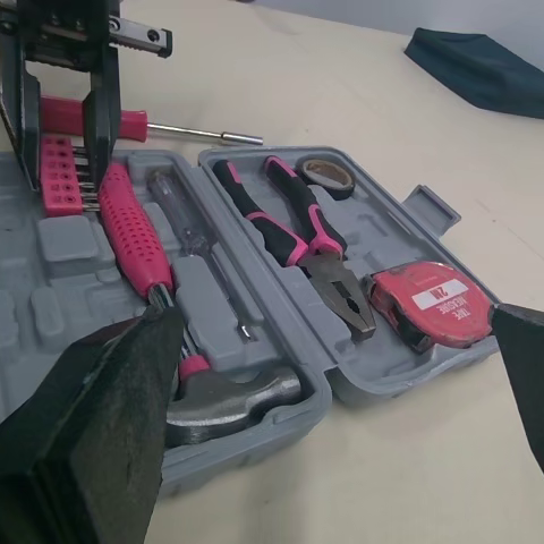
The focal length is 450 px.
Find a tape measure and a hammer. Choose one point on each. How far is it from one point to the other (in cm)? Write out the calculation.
Tape measure: at (430, 303), depth ≈ 23.8 cm
Hammer: at (215, 407), depth ≈ 17.2 cm
Gap in the image plane ≈ 10.5 cm
Depth gap = 23.8 − 17.2 = 6.6 cm
Distance = √(gap in the image plane² + depth gap²) = √(10.5² + 6.6²) = 12.4 cm
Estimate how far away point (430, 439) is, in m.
0.211
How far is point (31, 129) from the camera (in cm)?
21.2
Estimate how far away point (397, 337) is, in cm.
23.7
